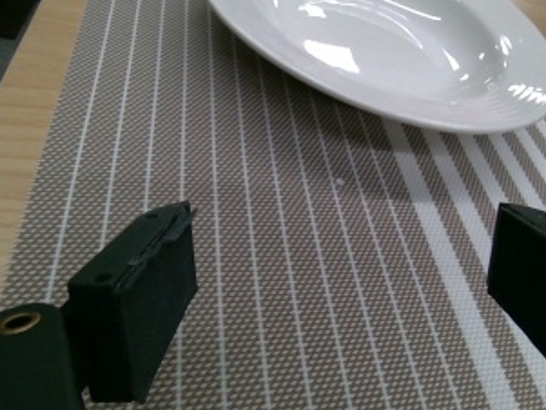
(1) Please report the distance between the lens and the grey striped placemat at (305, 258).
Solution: ~14.9 centimeters
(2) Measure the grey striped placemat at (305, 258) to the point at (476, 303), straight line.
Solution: ~7.1 centimeters
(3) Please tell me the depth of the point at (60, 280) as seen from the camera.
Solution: ~12.9 centimeters
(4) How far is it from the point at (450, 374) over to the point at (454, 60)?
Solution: ~19.6 centimeters
